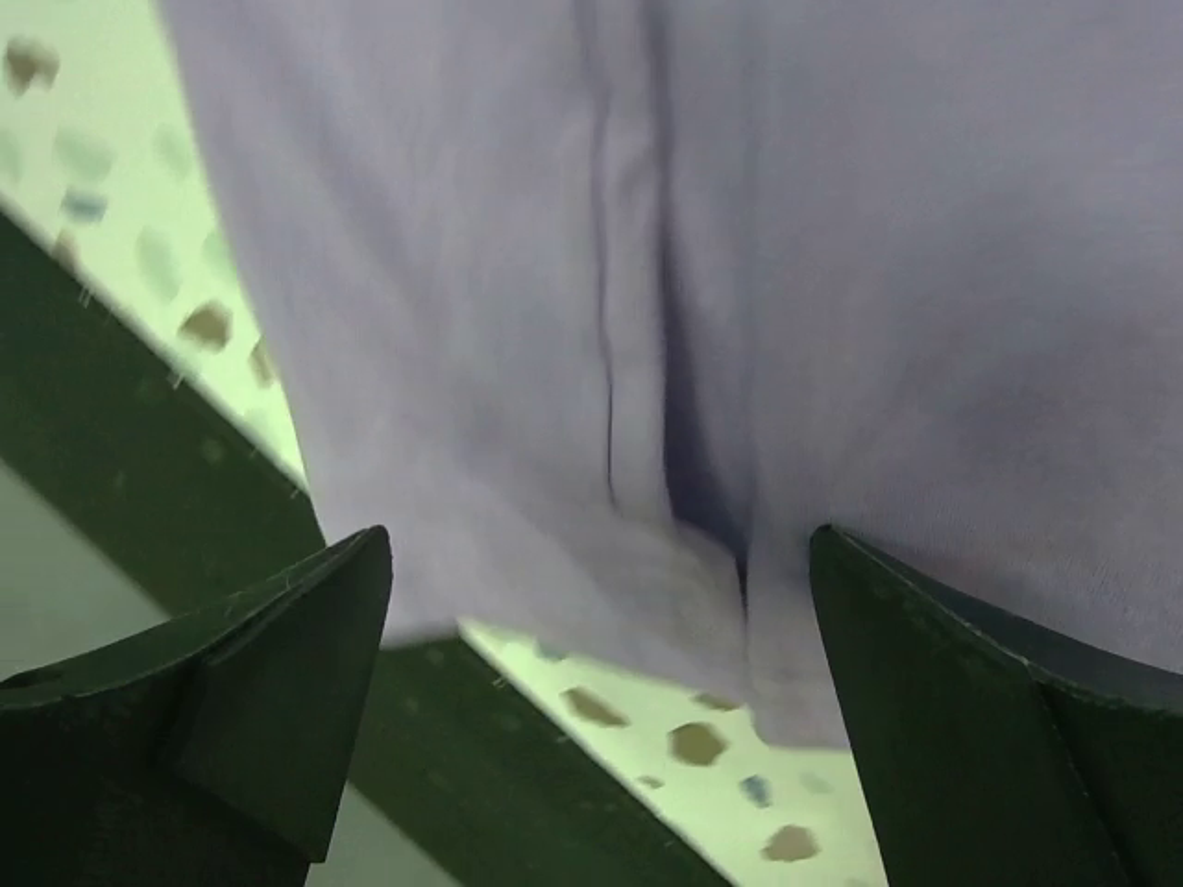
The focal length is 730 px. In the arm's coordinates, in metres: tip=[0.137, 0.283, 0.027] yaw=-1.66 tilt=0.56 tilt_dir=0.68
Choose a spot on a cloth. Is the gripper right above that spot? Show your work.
Cloth: at (638, 291)
Spot straight below the gripper: (627, 506)
Offset right in the picture ≈ 0.002 m
Offset up in the picture ≈ 0.048 m
Picture right, in the arm's axes = (cos(yaw), sin(yaw)) = (cos(-1.66), sin(-1.66)) = (-0.089, -0.996)
Picture up, in the arm's axes = (-sin(yaw), cos(yaw)) = (0.996, -0.089)
Move = offset right × picture right + offset up × picture up = 0.002 × (-0.089, -0.996) + 0.048 × (0.996, -0.089) = (0.048, -0.006) m
New position = tip + move = (0.137, 0.283) + (0.048, -0.006) = (0.185, 0.277) m
Distance to move = √(0.048² + (-0.006)²) = 0.048 m
Lined up (within 0.02 m)? 0.048 ≥ 0.02, so no
